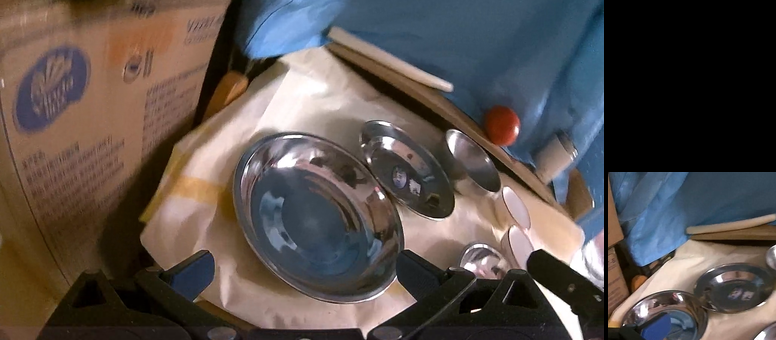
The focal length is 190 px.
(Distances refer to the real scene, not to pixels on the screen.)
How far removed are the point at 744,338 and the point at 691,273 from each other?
0.789 ft

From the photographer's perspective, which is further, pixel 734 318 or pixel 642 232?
pixel 642 232

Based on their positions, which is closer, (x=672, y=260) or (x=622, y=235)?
(x=622, y=235)

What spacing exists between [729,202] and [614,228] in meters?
0.29

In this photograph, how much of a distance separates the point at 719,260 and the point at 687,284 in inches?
4.52

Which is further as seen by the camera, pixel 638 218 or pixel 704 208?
pixel 704 208

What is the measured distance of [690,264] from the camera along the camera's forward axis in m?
0.51

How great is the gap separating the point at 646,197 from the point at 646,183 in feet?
0.11

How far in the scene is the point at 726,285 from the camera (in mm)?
400

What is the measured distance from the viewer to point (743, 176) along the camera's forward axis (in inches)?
16.74

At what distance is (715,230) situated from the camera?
1.605 ft

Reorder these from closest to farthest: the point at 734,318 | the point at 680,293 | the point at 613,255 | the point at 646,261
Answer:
the point at 734,318 < the point at 680,293 < the point at 613,255 < the point at 646,261

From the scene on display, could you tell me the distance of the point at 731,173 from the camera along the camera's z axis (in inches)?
17.06

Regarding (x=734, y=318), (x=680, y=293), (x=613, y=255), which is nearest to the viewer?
(x=734, y=318)

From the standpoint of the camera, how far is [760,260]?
0.43 metres

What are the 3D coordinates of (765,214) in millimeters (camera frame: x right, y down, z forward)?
(187, -113, 452)

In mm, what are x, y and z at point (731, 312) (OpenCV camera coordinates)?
(69, 100, 316)

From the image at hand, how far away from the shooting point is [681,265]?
494 mm

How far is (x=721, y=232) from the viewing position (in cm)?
48.9

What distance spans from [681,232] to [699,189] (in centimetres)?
12.8

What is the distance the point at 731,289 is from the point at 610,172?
1.193 feet

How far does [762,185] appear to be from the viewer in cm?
41.7

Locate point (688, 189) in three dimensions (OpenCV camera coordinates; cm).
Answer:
(-1.4, -17.6, 47.6)
